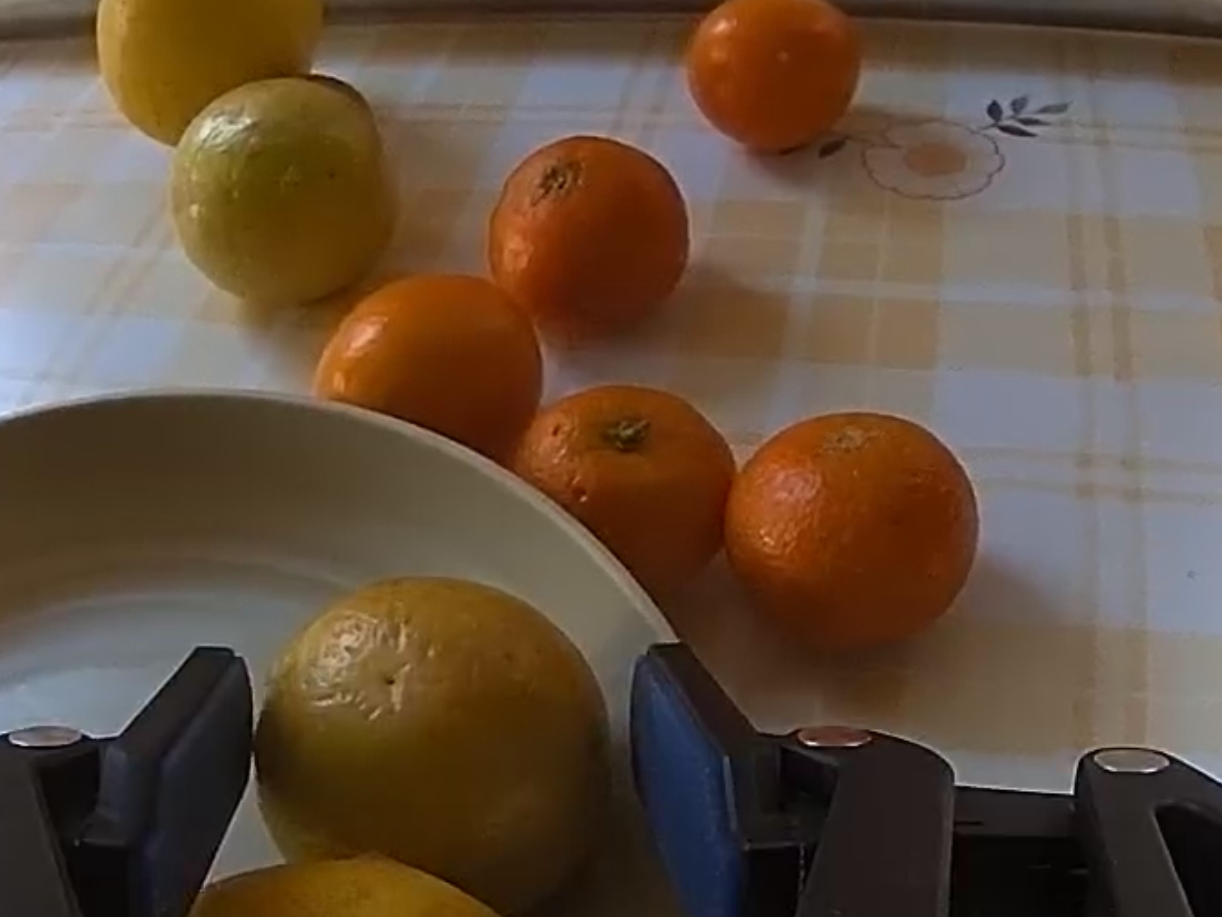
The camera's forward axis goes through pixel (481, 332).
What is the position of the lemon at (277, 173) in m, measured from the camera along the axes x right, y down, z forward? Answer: (-0.032, -0.036, 0.267)
